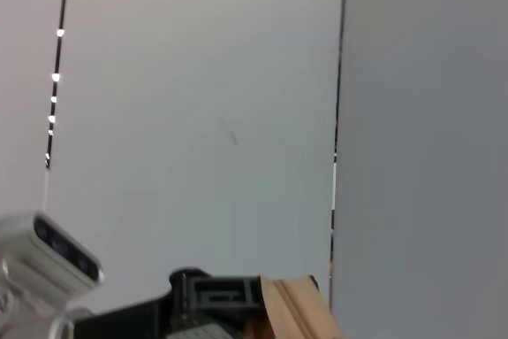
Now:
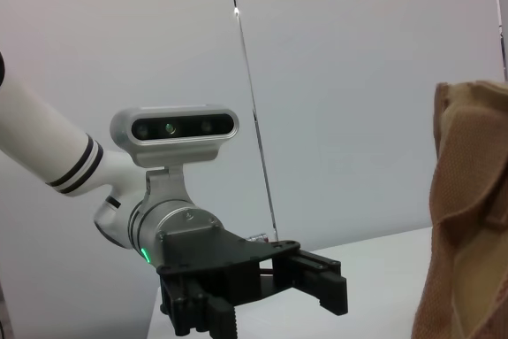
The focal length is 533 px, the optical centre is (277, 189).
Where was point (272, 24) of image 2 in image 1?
[88, 160]
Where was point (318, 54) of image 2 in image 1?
[134, 206]
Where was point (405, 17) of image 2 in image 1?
[240, 193]
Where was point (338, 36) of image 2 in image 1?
[163, 193]
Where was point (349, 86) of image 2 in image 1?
[161, 250]
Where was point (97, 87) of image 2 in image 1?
out of view
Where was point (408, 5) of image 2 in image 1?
[245, 182]
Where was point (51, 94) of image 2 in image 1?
out of view
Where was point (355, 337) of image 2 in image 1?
out of view
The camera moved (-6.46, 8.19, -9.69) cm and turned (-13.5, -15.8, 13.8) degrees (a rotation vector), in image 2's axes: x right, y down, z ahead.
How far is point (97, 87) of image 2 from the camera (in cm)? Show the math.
Match in image 1: out of view, so can't triangulate
Depth by eye ≈ 78.5 cm
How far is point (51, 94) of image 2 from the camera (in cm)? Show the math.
Match in image 1: out of view, so can't triangulate
Depth by eye ≈ 77.6 cm
